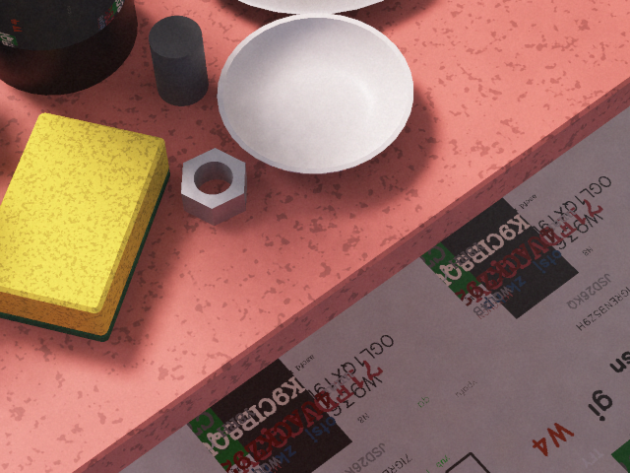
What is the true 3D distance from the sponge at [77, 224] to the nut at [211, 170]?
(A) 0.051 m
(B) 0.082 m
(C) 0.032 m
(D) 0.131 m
B
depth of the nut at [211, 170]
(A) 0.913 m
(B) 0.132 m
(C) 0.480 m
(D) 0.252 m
A
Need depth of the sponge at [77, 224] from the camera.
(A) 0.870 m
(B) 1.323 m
A
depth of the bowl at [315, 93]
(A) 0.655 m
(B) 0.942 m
B
